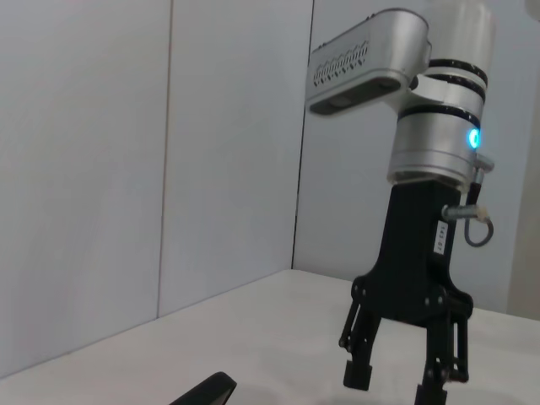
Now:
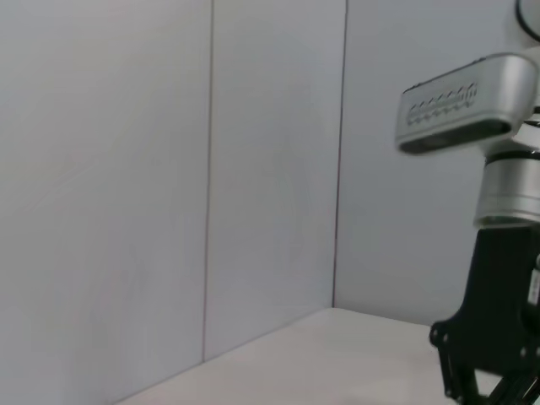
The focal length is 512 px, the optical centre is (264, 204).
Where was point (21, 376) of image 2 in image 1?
out of view
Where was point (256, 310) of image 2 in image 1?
[213, 268]
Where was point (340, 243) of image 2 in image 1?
[301, 206]
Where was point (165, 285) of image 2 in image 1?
[119, 239]
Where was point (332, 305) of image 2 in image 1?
[291, 267]
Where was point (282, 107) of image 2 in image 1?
[246, 63]
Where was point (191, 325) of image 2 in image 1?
[146, 280]
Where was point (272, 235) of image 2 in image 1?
[231, 195]
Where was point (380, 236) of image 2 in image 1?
[341, 200]
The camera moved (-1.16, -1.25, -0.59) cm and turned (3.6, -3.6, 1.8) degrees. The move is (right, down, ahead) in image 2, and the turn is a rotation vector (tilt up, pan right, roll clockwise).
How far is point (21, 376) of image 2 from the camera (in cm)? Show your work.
Match in image 1: out of view, so can't triangulate
Estimated depth ≈ 45.9 cm
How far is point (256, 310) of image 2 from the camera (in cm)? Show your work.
Match in image 1: (213, 268)
Lens distortion: small
With the camera's turn undone = (213, 268) rotated by (-3.6, 3.6, -1.8) degrees = (248, 302)
Disparity in x = 248 − 256 = -8 px, too small to triangulate
Estimated depth ≈ 76.5 cm
